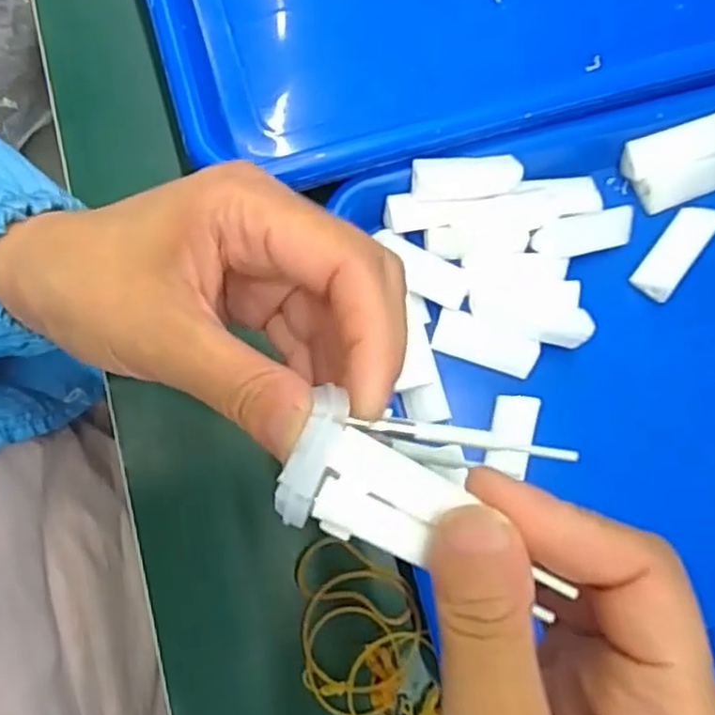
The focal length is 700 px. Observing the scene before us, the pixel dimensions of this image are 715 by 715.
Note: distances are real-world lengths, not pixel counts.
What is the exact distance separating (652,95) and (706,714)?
0.267 metres

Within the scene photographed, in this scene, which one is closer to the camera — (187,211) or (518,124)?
(187,211)

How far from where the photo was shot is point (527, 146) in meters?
0.332

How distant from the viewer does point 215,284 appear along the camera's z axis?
0.197m

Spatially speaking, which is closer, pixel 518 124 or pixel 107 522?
pixel 518 124

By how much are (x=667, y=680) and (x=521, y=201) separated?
8.60 inches

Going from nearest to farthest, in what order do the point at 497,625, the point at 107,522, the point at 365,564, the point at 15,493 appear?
the point at 497,625 → the point at 15,493 → the point at 365,564 → the point at 107,522

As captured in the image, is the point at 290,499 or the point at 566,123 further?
the point at 566,123

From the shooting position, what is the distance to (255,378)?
187 mm

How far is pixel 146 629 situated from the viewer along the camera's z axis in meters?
0.363

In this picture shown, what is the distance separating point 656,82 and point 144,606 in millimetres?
357

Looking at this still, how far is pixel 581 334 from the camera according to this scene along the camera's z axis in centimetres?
31.5

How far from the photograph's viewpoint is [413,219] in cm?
32.9

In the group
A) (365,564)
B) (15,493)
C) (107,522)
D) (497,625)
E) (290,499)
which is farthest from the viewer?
(107,522)

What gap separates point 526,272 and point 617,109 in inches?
3.32

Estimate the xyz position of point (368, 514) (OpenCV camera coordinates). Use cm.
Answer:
(0.2, 3.8, 17.4)

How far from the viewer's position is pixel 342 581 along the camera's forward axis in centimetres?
31.2

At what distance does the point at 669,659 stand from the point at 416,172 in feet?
0.739

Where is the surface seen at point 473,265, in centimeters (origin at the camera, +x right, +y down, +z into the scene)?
(5.3, -4.3, 33.1)

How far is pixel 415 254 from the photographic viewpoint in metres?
0.310

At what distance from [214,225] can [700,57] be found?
0.847ft

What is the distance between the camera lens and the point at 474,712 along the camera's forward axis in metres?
0.150

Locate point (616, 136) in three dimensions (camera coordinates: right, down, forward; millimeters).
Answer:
(120, -103, 339)
